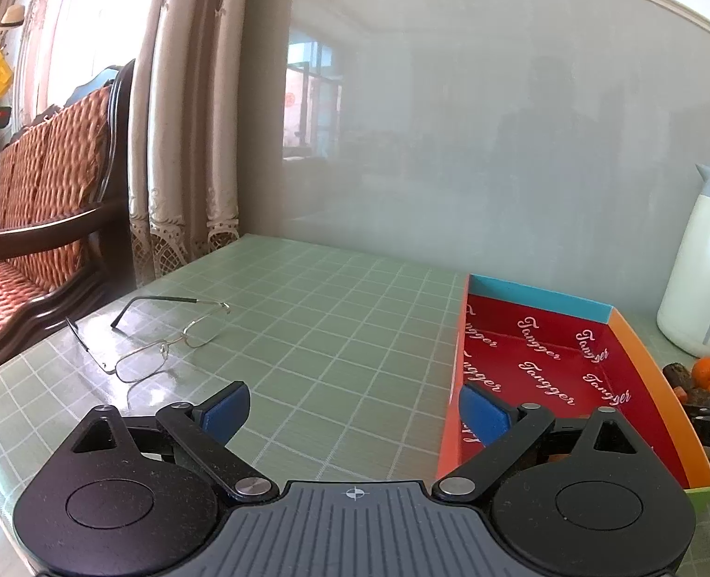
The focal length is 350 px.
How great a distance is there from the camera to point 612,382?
0.250 metres

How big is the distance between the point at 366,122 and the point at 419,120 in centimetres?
8.4

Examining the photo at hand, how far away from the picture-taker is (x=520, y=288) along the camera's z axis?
0.311 m

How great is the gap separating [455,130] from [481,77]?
9.4cm

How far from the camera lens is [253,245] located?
530 millimetres

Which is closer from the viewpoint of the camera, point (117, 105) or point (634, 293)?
point (634, 293)

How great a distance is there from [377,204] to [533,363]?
1.150ft

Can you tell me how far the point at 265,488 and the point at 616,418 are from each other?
95 mm

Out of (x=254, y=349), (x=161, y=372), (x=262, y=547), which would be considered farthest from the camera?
(x=254, y=349)

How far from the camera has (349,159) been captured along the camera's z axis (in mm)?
533

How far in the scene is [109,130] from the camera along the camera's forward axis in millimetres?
537

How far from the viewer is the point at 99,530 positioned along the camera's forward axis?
3.6 centimetres

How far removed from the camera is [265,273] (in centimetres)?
43.4

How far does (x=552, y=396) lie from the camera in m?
0.243

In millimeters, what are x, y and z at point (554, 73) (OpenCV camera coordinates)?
(285, -312, 367)

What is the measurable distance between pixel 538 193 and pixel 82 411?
1.896 feet

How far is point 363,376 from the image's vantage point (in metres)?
0.262

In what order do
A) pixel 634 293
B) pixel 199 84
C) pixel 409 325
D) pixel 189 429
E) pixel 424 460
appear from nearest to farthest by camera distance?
pixel 189 429 → pixel 424 460 → pixel 409 325 → pixel 634 293 → pixel 199 84

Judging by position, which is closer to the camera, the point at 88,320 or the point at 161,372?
the point at 161,372

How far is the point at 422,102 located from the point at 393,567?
537 mm

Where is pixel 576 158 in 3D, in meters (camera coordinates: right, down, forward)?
(0.317, -0.190, 0.401)

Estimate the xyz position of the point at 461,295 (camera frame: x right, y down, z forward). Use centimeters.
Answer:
(13.0, 0.9, 41.3)

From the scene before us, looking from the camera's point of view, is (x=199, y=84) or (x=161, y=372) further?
(x=199, y=84)
